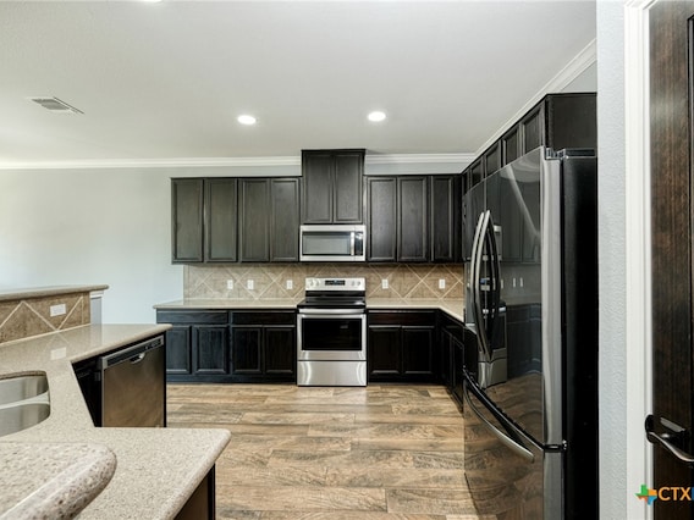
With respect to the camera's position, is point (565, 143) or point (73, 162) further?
point (73, 162)

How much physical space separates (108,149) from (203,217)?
133 cm

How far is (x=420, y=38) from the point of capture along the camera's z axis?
2.06 m

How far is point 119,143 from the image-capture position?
13.0ft

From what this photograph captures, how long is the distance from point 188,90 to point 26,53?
0.92 meters

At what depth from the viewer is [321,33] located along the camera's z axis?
79.9 inches

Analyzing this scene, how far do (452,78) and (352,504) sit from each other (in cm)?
273

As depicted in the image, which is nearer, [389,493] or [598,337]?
[598,337]

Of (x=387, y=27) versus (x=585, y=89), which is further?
(x=585, y=89)

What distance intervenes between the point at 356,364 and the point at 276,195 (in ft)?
6.80

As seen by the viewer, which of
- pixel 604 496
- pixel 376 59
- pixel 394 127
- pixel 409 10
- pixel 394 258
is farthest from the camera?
pixel 394 258

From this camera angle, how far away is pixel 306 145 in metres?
3.98

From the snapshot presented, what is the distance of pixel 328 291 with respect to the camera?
4341 millimetres

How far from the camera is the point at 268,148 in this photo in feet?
13.5

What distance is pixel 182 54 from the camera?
2234 millimetres

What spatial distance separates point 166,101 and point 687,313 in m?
3.34

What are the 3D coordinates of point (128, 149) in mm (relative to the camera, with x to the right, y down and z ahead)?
(-2489, -1262, 4181)

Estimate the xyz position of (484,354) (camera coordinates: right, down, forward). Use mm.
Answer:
(649, 447, 1717)

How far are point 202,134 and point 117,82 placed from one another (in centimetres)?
110

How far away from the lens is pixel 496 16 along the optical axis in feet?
6.17

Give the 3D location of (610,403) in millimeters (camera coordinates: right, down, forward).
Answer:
(800, 436, 1102)

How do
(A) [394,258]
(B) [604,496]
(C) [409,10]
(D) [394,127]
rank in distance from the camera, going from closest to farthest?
(B) [604,496] < (C) [409,10] < (D) [394,127] < (A) [394,258]

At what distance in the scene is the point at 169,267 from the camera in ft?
15.1
